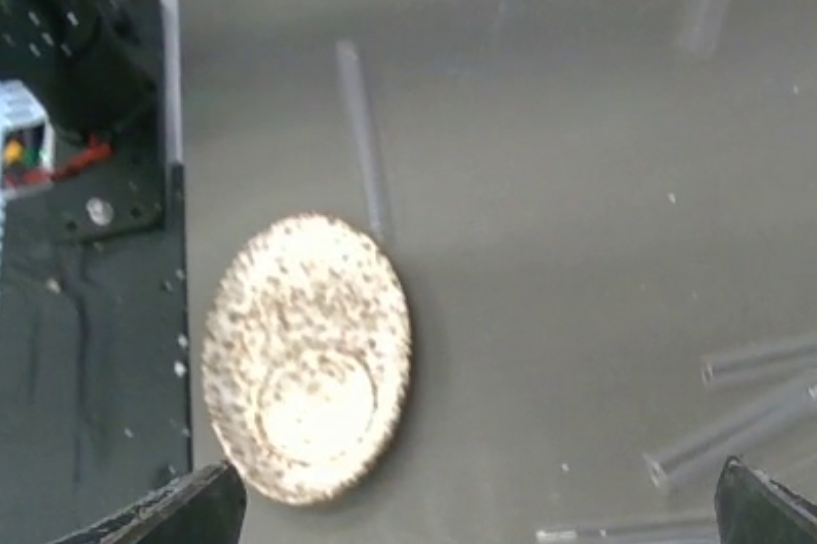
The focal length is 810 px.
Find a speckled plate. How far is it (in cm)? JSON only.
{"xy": [308, 329], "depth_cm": 44.2}
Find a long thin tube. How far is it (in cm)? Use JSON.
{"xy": [356, 93], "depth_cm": 51.0}
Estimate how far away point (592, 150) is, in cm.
47.4
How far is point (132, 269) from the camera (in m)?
0.473
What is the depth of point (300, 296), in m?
0.450
